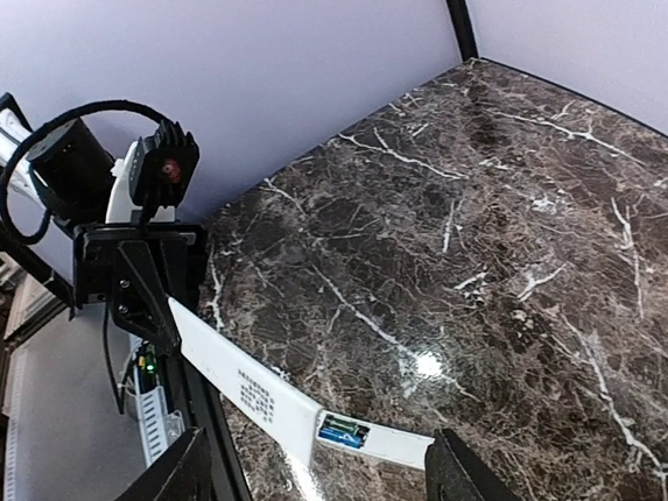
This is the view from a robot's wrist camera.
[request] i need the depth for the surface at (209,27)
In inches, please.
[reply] 22.4 inches.
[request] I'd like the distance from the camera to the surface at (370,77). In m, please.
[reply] 0.750 metres.
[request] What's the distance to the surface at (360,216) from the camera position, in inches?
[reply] 22.0 inches.
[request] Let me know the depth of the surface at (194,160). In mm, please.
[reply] 225 millimetres.
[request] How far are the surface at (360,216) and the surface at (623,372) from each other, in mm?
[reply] 388 millimetres.
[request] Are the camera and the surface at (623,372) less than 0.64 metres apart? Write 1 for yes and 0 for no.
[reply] 1
